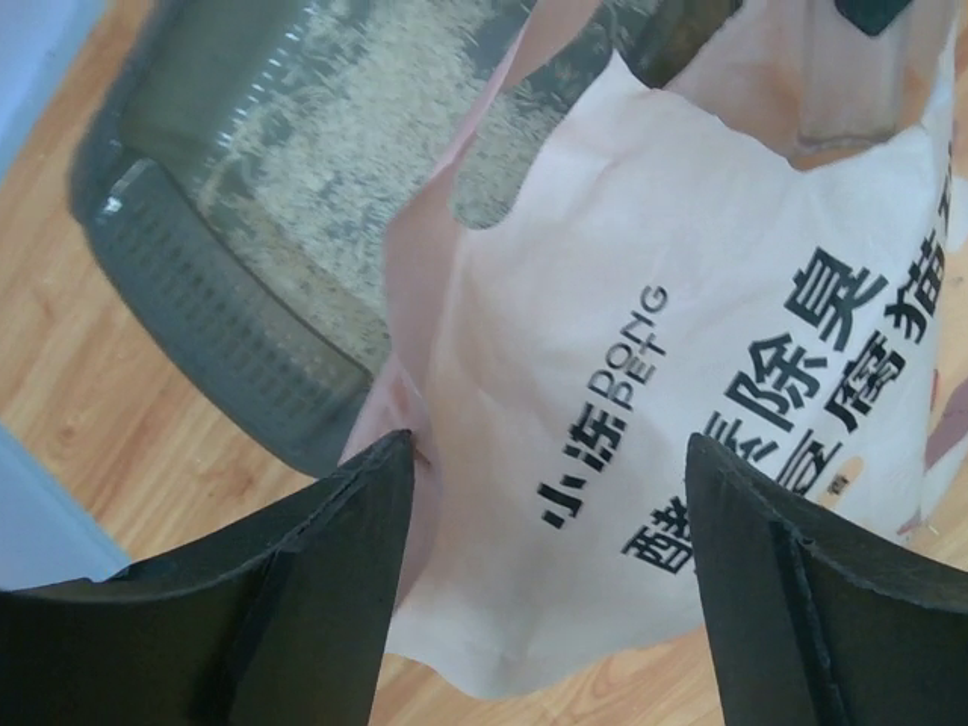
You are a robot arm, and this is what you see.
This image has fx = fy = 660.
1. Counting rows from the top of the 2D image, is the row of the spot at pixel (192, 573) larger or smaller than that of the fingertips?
larger
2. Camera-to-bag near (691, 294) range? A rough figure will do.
7 inches
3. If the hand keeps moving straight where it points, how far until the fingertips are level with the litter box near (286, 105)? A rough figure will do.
12 inches
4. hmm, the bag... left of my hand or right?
right
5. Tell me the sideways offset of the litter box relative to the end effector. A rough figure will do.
left: 7 inches
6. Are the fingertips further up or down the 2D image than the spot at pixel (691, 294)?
down
